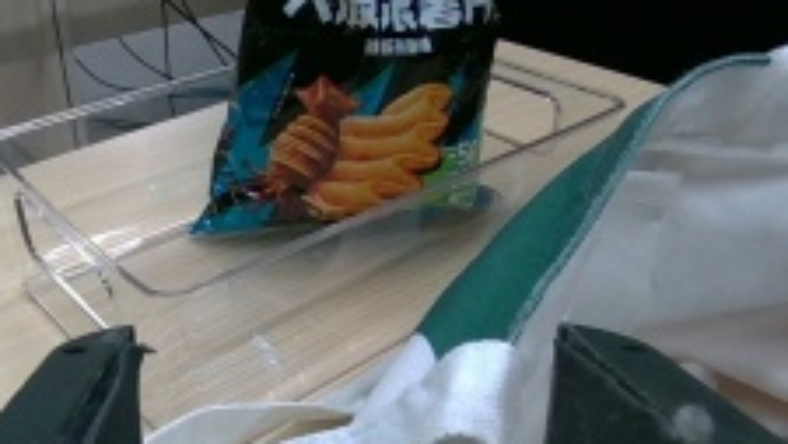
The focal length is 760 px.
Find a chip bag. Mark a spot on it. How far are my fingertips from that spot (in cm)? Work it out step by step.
Where the fingertips would meet: at (351, 376), depth ≈ 11.4 cm
Chip bag: at (351, 127), depth ≈ 34.4 cm
Forward = object depth - fingertip depth = 34.4 - 11.4 = 23.0 cm
Right of the fingertips ≈ 2.0 cm
Down from the fingertips ≈ -9.7 cm
Total distance = sqrt(forward^2 + right^2 + down^2) = sqrt(23.0^2 + 2.0^2 + (-9.7)^2) = 25.0 cm
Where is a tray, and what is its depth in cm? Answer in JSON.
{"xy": [330, 284], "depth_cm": 37.0}
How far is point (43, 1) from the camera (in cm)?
149.3
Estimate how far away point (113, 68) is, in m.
2.137
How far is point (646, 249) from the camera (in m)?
0.247
